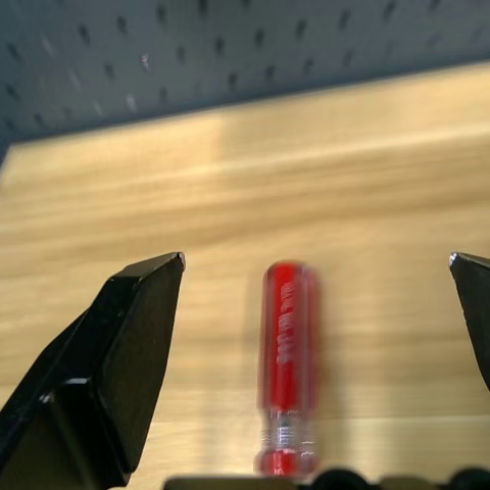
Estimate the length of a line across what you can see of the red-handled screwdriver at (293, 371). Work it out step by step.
Actual span ≈ 2.2 cm
Endpoints: (260, 370), (316, 372)
Span in the image = √((316 - 260)² + (372 - 370)²) = 56 px
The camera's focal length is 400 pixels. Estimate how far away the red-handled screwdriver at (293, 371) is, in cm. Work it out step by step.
Distance from the camera = focal length × actual span / span in the image = 400 × 2.2 / 56 = 15.7 cm
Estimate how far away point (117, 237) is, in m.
0.230
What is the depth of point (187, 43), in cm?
23.7
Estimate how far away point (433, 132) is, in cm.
21.3
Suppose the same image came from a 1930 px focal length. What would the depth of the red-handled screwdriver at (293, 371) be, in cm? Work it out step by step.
Distance from the camera = focal length × actual span / span in the image = 1930 × 2.2 / 56 = 75.8 cm
